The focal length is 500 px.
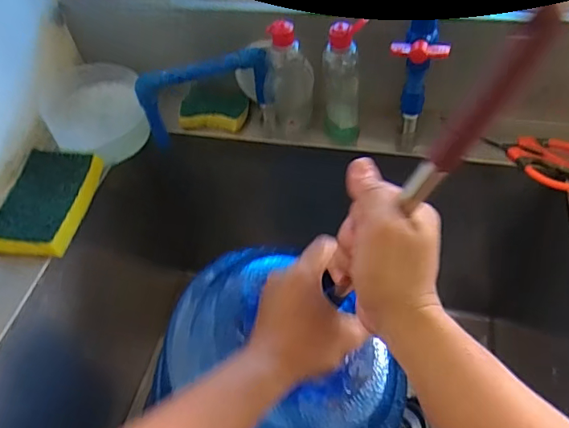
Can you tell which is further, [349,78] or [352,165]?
[349,78]

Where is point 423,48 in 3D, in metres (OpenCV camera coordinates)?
(0.158, -0.187, 0.561)

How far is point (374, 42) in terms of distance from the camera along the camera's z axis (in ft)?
2.313

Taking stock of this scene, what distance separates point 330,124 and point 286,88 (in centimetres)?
7.7

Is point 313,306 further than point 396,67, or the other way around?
point 396,67

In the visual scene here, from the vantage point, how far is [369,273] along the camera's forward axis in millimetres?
311

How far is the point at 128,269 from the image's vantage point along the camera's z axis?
0.779 meters

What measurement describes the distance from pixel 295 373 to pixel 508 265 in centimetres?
65.9

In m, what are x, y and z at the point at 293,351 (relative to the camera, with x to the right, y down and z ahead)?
(0.007, 0.106, 0.382)

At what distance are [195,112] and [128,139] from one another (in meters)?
0.111

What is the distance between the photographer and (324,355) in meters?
0.385

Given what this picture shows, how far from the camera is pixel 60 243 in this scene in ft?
1.934

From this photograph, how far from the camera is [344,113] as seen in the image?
673mm

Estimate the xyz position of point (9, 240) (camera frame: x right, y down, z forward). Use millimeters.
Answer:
(-323, 32, 582)

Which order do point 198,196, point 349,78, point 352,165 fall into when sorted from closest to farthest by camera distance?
point 352,165 < point 349,78 < point 198,196

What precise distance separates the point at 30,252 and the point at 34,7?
34.8 cm

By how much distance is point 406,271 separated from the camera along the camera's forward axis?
30.5 cm

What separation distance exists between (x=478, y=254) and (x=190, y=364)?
2.268 ft

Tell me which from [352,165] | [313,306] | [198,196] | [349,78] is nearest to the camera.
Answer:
[352,165]

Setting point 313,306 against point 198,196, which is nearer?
point 313,306

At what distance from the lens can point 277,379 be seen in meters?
0.371

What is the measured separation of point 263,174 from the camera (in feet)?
2.826

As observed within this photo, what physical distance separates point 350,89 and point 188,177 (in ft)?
1.031
